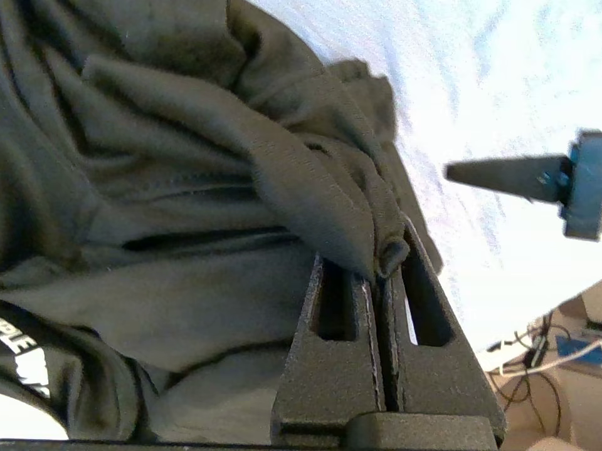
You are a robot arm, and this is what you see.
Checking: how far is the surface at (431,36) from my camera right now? 0.391 metres
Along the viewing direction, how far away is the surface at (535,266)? 0.443 metres
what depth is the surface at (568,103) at 0.456 metres
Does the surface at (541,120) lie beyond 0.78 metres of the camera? No
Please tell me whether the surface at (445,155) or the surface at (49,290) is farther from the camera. The surface at (445,155)
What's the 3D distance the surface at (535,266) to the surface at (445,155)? 0.175 metres
